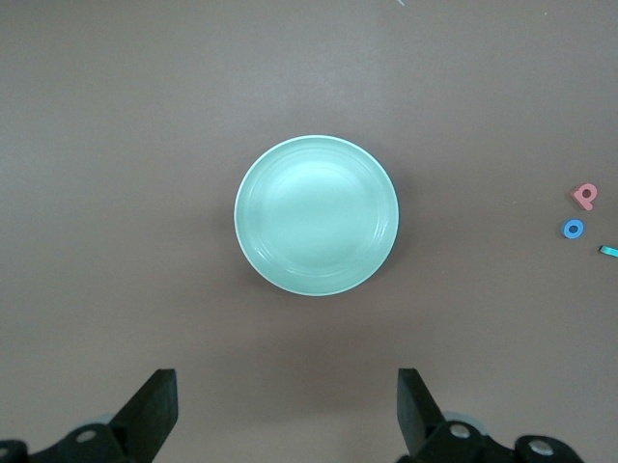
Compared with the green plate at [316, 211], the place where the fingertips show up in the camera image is lower.
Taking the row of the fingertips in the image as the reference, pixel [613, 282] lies above it.
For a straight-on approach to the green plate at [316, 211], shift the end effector 15 mm to the right and 65 mm up.
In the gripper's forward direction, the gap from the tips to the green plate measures 311 mm.
